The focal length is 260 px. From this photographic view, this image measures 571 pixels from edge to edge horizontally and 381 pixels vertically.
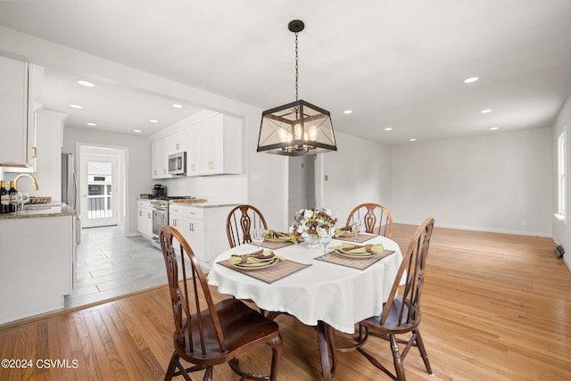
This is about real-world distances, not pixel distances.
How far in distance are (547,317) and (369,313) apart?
6.99 feet

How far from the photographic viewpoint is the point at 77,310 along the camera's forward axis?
2.41m

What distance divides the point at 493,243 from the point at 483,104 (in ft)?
9.42

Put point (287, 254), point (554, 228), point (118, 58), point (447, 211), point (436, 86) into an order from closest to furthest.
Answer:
1. point (287, 254)
2. point (118, 58)
3. point (436, 86)
4. point (554, 228)
5. point (447, 211)

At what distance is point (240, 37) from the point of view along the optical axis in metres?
2.19

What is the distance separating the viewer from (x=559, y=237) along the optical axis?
4434mm

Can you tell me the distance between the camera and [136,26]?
2059 millimetres

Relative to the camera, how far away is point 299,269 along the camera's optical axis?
1.47 meters

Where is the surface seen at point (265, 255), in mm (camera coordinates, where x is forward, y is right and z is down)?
(1621, -126, 409)

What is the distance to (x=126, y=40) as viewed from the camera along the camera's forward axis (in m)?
2.25

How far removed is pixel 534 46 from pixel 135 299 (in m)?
4.54

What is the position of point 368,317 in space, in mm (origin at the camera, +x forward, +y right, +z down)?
(1422, 459, 697)

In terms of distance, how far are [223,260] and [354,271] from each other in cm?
82

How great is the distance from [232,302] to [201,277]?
60cm

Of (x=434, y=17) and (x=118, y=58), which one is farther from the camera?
(x=118, y=58)

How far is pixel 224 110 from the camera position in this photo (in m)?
3.64

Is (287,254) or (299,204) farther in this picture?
(299,204)

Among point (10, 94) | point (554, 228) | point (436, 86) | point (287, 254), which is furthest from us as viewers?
point (554, 228)

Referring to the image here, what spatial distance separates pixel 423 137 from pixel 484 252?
326 centimetres

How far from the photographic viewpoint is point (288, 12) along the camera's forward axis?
6.14ft

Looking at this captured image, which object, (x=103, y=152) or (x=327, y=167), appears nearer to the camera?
(x=327, y=167)

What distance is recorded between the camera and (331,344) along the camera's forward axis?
1579 millimetres

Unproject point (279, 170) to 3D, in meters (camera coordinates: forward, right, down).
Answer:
(4.31, -0.10, -0.33)
